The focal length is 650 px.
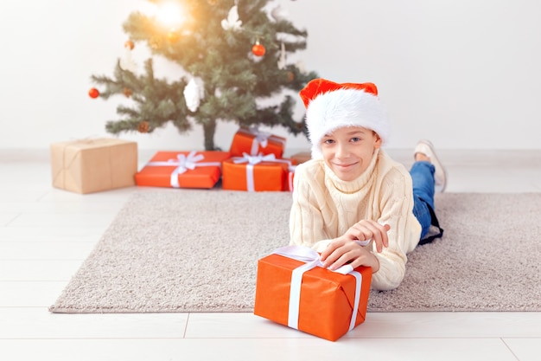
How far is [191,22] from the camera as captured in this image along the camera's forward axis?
277cm

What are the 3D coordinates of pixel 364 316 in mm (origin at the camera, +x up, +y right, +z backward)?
(-304, 210, -1455)

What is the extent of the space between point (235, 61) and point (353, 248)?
1.55m

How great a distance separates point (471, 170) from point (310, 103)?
1895 mm

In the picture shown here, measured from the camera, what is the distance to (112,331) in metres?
1.42

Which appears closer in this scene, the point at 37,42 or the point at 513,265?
the point at 513,265

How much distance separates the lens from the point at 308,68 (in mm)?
3320

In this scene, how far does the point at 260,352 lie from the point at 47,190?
173cm

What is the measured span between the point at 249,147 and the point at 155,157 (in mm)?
436

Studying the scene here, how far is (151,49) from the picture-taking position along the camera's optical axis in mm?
2857

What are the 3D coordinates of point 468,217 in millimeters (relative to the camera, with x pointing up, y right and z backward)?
(-134, 716, -2344)

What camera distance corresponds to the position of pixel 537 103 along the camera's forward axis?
11.1 ft

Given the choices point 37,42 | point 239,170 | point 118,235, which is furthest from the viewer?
point 37,42

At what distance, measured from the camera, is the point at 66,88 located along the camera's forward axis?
11.0ft

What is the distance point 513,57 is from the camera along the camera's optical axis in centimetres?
334

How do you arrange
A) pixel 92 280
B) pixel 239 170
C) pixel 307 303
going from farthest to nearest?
pixel 239 170
pixel 92 280
pixel 307 303

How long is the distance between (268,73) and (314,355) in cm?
172

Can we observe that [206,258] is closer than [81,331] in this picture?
No

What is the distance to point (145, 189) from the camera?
9.13 ft

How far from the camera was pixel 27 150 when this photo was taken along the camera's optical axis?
340 centimetres

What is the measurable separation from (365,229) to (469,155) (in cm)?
216

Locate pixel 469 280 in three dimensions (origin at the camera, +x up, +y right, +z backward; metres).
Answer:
(-0.26, 0.53, -1.72)
